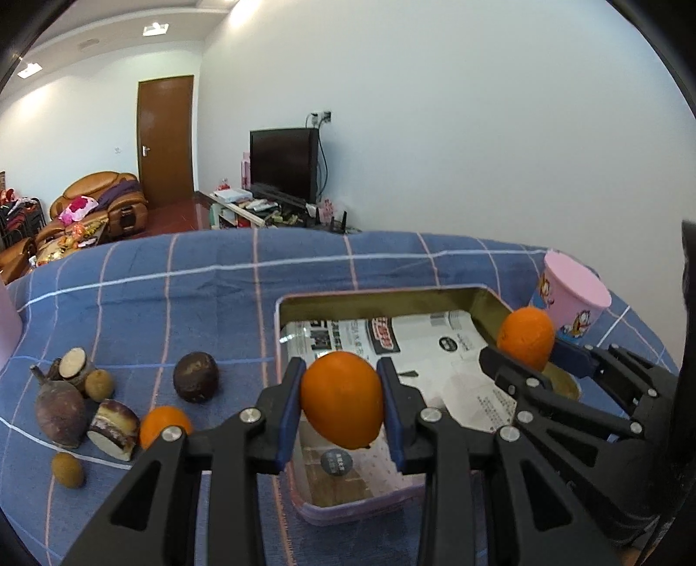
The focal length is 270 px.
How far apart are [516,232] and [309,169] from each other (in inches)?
42.56

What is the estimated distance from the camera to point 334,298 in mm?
210

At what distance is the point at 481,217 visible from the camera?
3.011 feet

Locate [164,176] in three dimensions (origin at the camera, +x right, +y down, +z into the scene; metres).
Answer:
(-2.609, -1.797, 3.023)

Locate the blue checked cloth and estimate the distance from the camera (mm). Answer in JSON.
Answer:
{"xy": [209, 296], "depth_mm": 219}

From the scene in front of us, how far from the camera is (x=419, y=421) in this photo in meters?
0.072

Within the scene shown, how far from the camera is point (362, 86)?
1056mm

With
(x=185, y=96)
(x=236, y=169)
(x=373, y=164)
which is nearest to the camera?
(x=373, y=164)

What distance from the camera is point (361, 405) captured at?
0.297ft

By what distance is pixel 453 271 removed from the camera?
27.2cm

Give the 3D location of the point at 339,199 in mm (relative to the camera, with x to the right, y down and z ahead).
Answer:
(-7, -565, 1459)

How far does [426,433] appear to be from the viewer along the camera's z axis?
7.0 cm

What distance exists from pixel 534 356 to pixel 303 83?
6.242ft

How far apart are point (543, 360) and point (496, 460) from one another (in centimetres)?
9.4

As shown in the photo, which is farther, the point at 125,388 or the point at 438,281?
the point at 438,281

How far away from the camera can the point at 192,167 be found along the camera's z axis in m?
3.284

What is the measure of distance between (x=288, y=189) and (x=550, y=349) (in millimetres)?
1653

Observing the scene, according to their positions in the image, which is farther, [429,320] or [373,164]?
[373,164]

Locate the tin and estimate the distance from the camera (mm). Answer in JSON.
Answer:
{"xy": [379, 296], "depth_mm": 220}

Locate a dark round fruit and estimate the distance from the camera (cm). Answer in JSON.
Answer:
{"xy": [196, 377], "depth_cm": 15.5}
